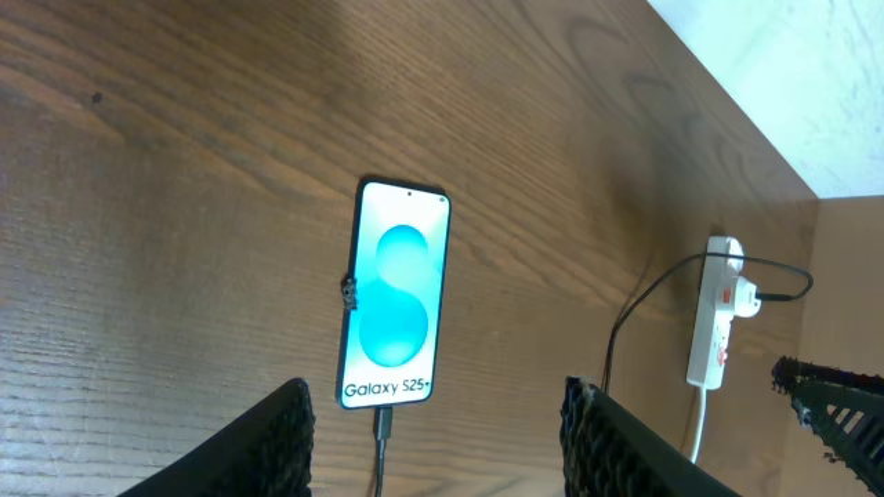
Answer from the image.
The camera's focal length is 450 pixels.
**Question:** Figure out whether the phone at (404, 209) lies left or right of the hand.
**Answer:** left

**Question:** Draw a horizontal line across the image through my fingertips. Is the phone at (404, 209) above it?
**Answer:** yes

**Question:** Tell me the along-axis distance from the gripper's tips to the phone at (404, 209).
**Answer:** 22.9 cm

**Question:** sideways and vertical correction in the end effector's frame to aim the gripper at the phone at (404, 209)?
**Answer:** left: 2.9 cm, down: 4.3 cm

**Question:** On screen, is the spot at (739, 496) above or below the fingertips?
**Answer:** below

